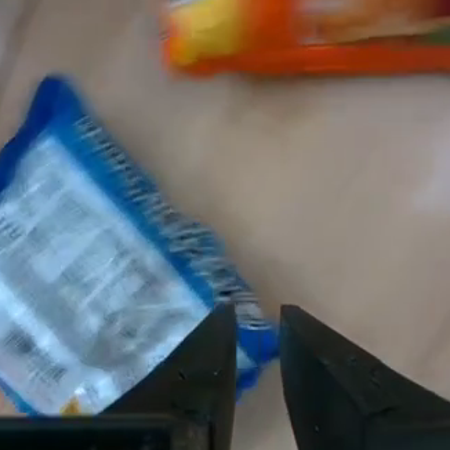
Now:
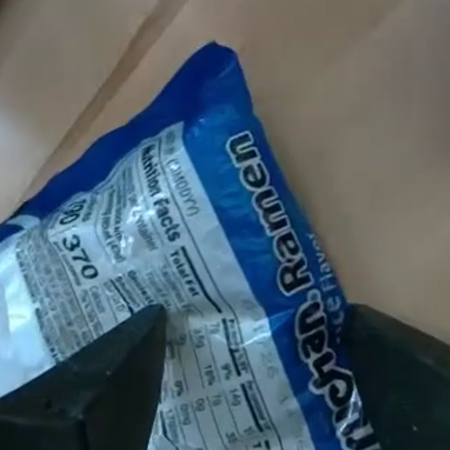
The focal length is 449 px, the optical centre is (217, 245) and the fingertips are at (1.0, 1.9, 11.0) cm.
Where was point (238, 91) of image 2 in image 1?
[71, 99]
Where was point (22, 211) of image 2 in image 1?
out of view
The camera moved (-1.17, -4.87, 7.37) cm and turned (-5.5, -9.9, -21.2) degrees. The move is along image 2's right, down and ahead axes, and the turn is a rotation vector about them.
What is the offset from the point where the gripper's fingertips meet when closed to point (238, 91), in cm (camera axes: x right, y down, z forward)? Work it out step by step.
Same point in image 1: (71, 99)
Lens distortion: small
Without the rotation = (71, 99) rotated by (5.5, 9.9, 21.2) degrees = (217, 26)
Parallax in y = 26 - 91 = -65 px
Pixels from centre = 26 - 245 = -219 px
Depth = (focal length * move down - pixels from centre * move ahead) / parallax = (449 * (-4.87) - (-219) * 7.37) / (-65) = (-2186.63 - (-1614.03)) / (-65) = -572.6 / (-65) = 8.8 cm
Right of the camera = (x - centre x) * depth / focal length = (238 - 217) * 8.8 / 449 = 0.4 cm
Down from the camera = (y - centre y) * depth / focal length = (91 - 245) * 8.8 / 449 = -3.0 cm
From the fingertips = (right, down, depth) - fingertips = (0.4, -3.0, 8.8) - (1.0, 1.9, 11.0) = (-0.6, -4.9, -2.2) cm
Between the fingers? no
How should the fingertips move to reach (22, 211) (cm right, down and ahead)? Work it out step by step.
Same point in image 1: out of view, so can't triangulate
Depth by eye ≈ 12.5 cm
Right of the camera = (x - centre x) * depth / focal length = (22 - 217) * 12.5 / 449 = -5.4 cm
Down from the camera = (y - centre y) * depth / focal length = (211 - 245) * 12.5 / 449 = -0.9 cm
From the fingertips = (right, down, depth) - fingertips = (-5.4, -0.9, 12.5) - (1.0, 1.9, 11.0) = (-6.4, -2.8, 1.5) cm
Between the fingers? no
